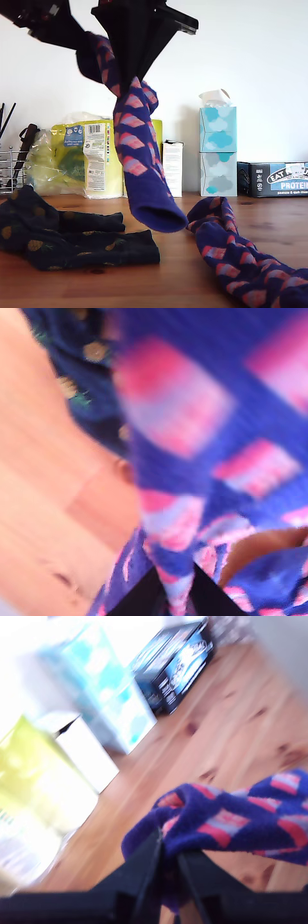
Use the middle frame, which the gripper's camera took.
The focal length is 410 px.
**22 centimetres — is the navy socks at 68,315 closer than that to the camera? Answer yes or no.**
no

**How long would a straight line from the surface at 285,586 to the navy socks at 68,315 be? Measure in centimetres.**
22.6 centimetres

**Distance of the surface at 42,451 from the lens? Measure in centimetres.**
31.7 centimetres

